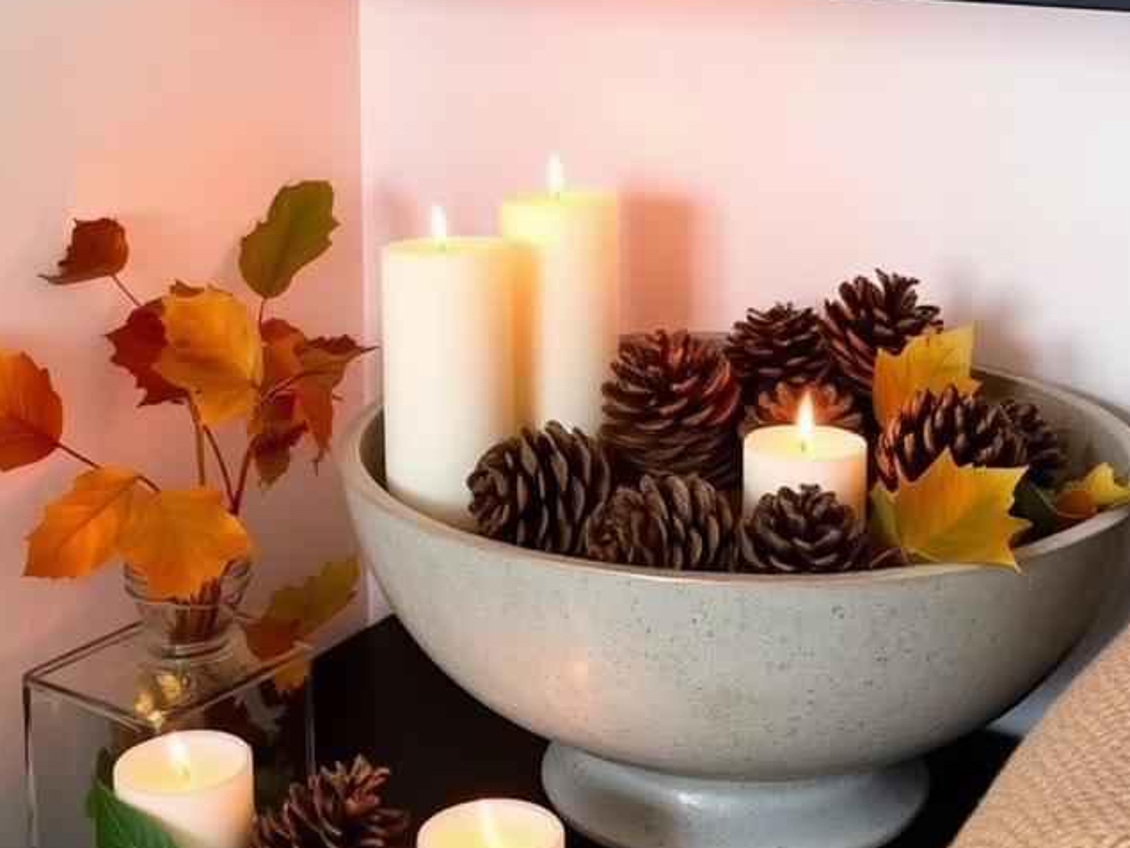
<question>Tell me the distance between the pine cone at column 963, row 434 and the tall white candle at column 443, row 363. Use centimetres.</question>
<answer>It's about 25.4 cm.</answer>
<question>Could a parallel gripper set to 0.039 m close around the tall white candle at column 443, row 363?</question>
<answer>no</answer>
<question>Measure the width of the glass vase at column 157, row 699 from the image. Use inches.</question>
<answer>5.3 in wide.</answer>
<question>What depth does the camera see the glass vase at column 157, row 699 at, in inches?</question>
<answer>About 59.1 in from the camera.</answer>
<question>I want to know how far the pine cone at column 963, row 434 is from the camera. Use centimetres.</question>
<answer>I'd say 143.3 cm.</answer>
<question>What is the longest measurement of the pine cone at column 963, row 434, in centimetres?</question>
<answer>It measures roughly 8.3 cm.</answer>
